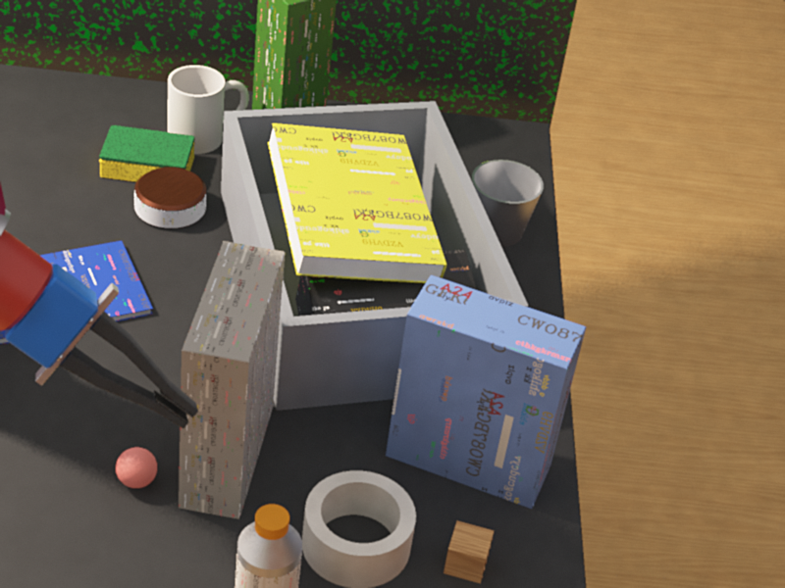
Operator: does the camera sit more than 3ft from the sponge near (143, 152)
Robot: yes
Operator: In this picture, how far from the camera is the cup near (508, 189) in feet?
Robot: 6.1
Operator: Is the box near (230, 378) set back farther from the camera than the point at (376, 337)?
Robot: no
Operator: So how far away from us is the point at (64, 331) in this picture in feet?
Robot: 3.4
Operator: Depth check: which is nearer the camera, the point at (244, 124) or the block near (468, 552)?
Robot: block near (468, 552)
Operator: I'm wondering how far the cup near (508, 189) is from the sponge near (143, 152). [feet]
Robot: 1.5
